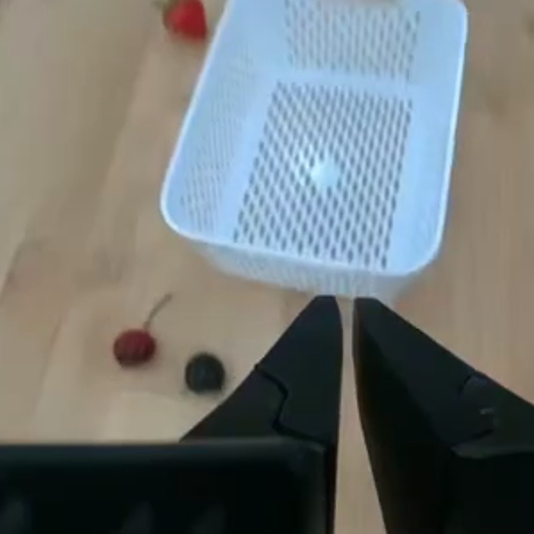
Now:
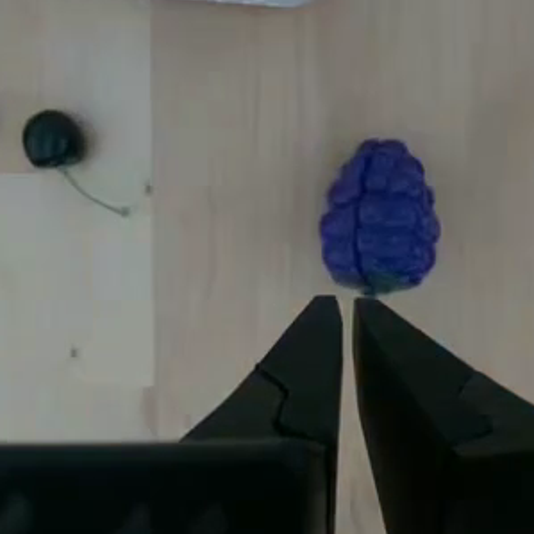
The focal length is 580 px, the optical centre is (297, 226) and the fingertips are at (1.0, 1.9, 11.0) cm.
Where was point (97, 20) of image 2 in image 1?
[246, 297]
